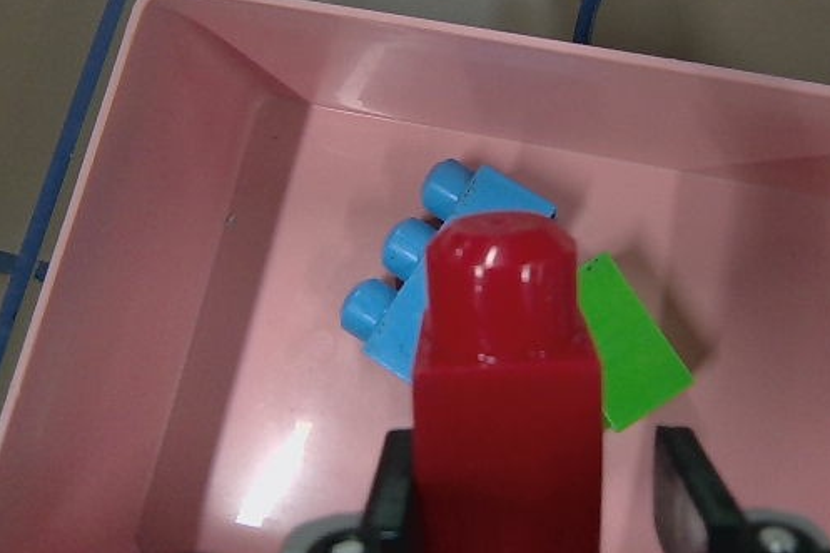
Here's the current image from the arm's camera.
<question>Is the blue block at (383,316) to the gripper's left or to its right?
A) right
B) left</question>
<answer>B) left</answer>
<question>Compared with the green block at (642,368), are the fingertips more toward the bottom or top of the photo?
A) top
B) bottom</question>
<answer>B) bottom</answer>
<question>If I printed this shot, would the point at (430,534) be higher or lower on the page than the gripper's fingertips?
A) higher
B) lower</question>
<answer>B) lower</answer>
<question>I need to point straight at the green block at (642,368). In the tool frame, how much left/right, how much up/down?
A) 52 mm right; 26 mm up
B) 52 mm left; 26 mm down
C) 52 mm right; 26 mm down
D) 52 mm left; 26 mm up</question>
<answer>C) 52 mm right; 26 mm down</answer>
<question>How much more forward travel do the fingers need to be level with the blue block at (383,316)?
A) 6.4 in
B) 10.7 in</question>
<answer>A) 6.4 in</answer>
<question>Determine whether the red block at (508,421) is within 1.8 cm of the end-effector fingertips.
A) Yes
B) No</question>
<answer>B) No</answer>
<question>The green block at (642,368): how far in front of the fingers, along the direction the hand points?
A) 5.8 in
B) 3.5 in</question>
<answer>A) 5.8 in</answer>
